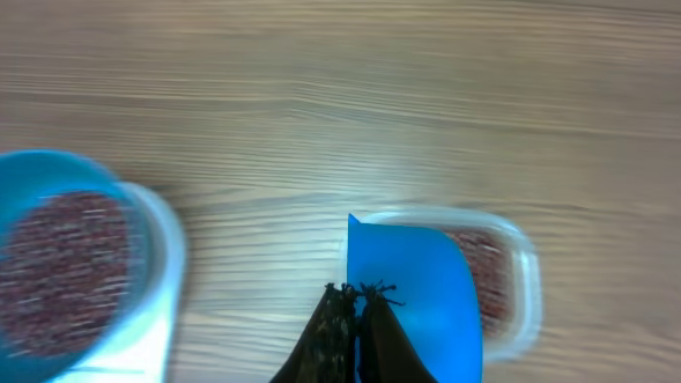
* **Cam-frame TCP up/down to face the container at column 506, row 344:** down
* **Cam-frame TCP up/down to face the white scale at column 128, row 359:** down
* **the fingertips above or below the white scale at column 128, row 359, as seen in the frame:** above
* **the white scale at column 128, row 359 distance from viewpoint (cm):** 32
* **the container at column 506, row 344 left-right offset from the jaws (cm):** right by 11
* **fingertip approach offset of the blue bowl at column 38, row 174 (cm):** 20
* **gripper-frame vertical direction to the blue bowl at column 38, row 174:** down
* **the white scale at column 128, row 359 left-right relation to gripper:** left
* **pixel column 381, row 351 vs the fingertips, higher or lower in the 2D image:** lower
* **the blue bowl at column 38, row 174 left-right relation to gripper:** left
